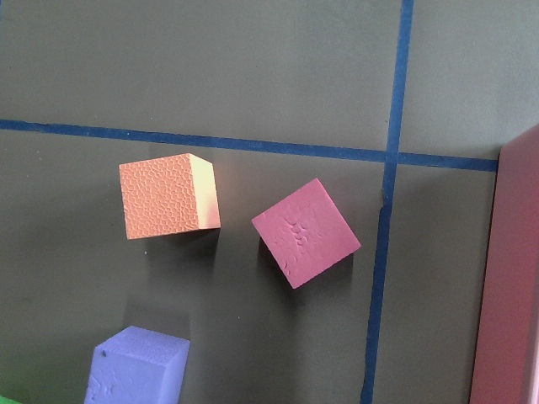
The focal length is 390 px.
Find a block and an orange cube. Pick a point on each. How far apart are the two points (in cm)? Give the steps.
Block: at (306, 233), depth ≈ 29.0 cm
Orange cube: at (169, 194), depth ≈ 30.2 cm
Gap across the image ≈ 10.9 cm
Depth gap = 30.2 - 29.0 = 1.2 cm
Total distance = √(gap across the image² + depth gap²) = √(10.9² + 1.2²) = 11.0 cm
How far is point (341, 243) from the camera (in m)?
0.287
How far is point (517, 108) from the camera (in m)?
0.328
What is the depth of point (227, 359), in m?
0.353
